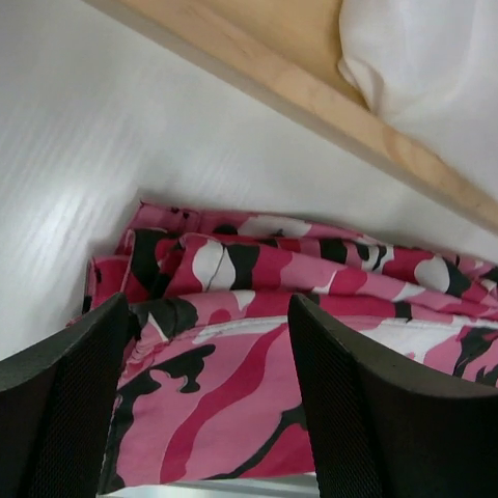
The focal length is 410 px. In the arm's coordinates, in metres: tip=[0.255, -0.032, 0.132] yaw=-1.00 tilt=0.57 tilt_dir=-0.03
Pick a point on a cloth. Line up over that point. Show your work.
Cloth: at (209, 409)
Spot straight below the gripper: (146, 212)
Gap right in the picture ≈ 0.034 m
Gap up in the picture ≈ -0.155 m
Picture right, in the arm's axes = (cos(yaw), sin(yaw)) = (cos(-1.00), sin(-1.00)) = (0.540, -0.841)
Picture up, in the arm's axes = (-sin(yaw), cos(yaw)) = (0.841, 0.540)
Move = gap right × picture right + gap up × picture up = 0.034 × (0.540, -0.841) + (-0.155) × (0.841, 0.540) = (-0.112, -0.112) m
Target = tip + move = (0.255, -0.032) + (-0.112, -0.112) = (0.143, -0.144) m
Distance to move = √((-0.112)² + (-0.112)²) = 0.158 m
Lined up to begin with (within 0.02 m)? 0.158 ≥ 0.02, so no
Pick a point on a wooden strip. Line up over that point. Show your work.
Wooden strip: at (186, 26)
Spot straight below the gripper: (146, 212)
Gap right in the picture ≈ 0.015 m
Gap up in the picture ≈ 0.095 m
Picture right, in the arm's axes = (cos(yaw), sin(yaw)) = (cos(-1.00), sin(-1.00)) = (0.540, -0.841)
Picture up, in the arm's axes = (-sin(yaw), cos(yaw)) = (0.841, 0.540)
Move = gap right × picture right + gap up × picture up = 0.015 × (0.540, -0.841) + 0.095 × (0.841, 0.540) = (0.088, 0.039) m
Target = tip + move = (0.255, -0.032) + (0.088, 0.039) = (0.343, 0.007) m
Distance to move = √(0.088² + 0.039²) = 0.096 m
Lined up to begin with (within 0.02 m)? 0.096 ≥ 0.02, so no
